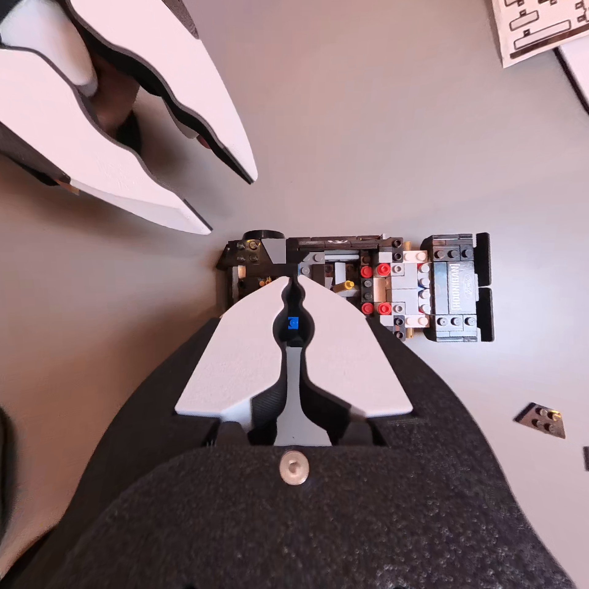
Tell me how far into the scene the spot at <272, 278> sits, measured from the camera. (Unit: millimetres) Roughly 152 mm from the viewpoint.
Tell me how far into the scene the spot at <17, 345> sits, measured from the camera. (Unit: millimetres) Roughly 186 mm from the viewpoint.
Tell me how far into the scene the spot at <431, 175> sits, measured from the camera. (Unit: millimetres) Roughly 177 mm from the viewpoint.
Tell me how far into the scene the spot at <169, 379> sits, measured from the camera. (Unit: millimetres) Roughly 72 mm from the viewpoint.
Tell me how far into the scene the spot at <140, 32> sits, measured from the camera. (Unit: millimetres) Roughly 93 mm from the viewpoint.
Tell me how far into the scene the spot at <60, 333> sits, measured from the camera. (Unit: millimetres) Roughly 185 mm from the viewpoint.
